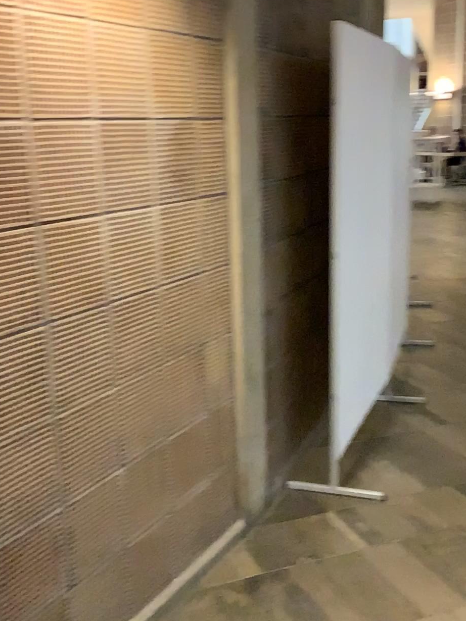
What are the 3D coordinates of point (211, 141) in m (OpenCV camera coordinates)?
(-0.07, -0.58, 2.77)

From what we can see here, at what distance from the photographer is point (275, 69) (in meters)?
3.33

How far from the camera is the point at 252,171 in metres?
3.08

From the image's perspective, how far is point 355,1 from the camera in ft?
14.8

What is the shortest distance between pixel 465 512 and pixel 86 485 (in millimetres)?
1673

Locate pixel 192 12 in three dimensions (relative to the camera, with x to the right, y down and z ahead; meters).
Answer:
(-0.13, -0.97, 2.60)

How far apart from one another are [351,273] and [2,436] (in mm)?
2019

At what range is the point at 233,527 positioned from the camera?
10.2ft

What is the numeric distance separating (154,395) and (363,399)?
5.58ft

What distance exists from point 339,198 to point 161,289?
1216 mm

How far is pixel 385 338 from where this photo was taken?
4665 millimetres

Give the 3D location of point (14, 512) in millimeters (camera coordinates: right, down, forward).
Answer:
(-550, 509, 2060)

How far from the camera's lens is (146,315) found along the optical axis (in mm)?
2522

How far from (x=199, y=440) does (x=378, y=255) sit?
1.58 m

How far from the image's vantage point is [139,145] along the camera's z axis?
240cm

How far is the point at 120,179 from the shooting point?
233 centimetres

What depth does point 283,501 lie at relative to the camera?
3387 mm
